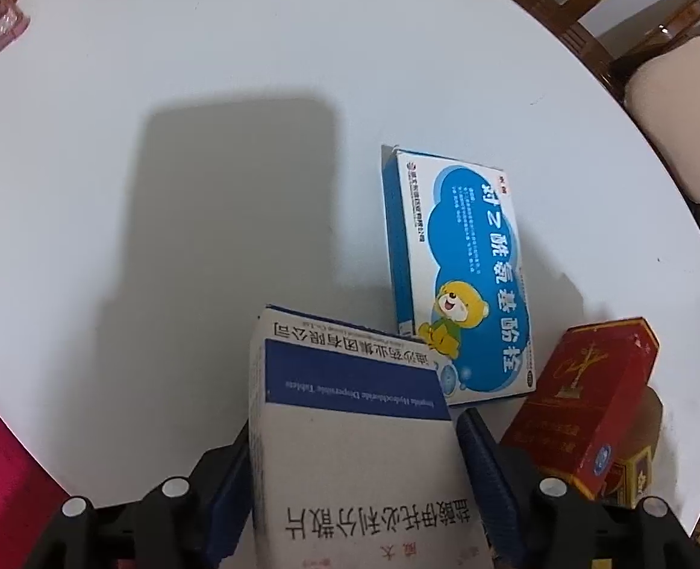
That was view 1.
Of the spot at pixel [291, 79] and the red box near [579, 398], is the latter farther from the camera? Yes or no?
no
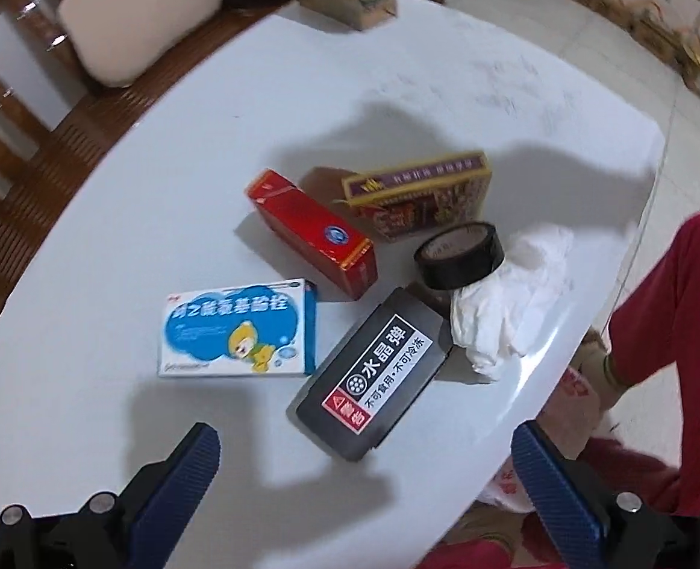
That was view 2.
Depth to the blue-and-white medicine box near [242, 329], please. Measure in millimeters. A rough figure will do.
229
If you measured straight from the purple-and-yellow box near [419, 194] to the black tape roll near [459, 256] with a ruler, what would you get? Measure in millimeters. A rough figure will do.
44
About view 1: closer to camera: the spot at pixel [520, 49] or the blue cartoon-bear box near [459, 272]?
blue cartoon-bear box near [459, 272]
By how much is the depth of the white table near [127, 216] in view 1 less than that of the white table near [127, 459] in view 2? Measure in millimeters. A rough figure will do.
88
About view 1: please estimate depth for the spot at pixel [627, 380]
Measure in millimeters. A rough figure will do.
124
